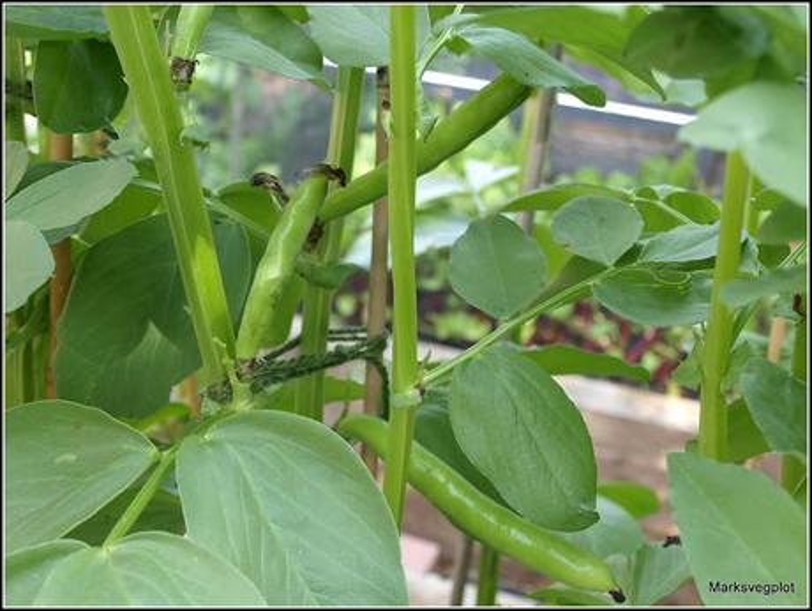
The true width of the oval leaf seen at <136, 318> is 7.7 centimeters.
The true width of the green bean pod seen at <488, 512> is 1.9 centimeters.
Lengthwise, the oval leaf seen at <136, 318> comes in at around 11.6 centimeters.
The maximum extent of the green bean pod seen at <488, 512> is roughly 14.6 centimeters.
